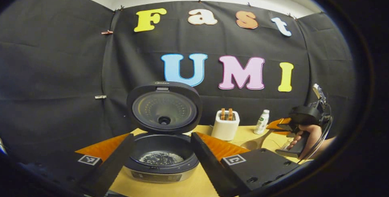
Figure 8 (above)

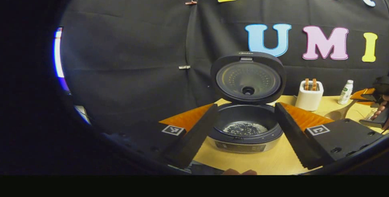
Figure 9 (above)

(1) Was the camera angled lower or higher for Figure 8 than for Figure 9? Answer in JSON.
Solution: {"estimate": "higher"}
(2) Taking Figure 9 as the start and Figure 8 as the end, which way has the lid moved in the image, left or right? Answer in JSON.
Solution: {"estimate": "left"}
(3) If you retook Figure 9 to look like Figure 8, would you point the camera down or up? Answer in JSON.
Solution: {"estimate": "up"}
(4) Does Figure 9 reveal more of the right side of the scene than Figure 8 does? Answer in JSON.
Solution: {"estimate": "no"}
